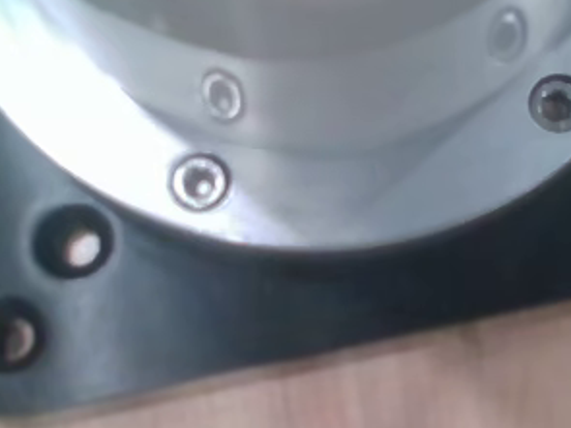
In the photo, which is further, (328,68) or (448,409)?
(448,409)

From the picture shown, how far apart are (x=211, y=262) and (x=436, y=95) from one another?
44 mm

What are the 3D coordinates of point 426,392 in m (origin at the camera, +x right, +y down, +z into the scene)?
(0.022, 0.027, 0.179)

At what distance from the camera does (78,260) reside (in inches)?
7.43

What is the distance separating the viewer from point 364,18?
13.8 cm

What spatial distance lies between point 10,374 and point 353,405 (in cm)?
5.2

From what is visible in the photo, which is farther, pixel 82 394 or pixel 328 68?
pixel 82 394

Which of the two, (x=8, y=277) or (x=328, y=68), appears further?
(x=8, y=277)

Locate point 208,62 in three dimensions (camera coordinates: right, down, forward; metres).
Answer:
(-0.010, -0.019, 0.156)

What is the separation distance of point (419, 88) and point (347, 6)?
0.031 meters

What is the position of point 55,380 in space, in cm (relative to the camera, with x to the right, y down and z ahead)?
(-3.5, 2.5, 18.1)

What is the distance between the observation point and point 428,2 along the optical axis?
0.456 ft

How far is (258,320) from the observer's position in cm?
18.1

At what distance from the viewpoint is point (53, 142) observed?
17.8 cm

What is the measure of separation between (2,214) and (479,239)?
0.073 meters

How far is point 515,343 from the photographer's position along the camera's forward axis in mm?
179

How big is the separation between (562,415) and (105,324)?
0.071 meters

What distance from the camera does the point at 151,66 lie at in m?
0.164

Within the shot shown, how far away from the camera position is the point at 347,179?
17.2cm

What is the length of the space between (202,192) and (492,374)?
52 mm

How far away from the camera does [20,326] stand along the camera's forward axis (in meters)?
0.186
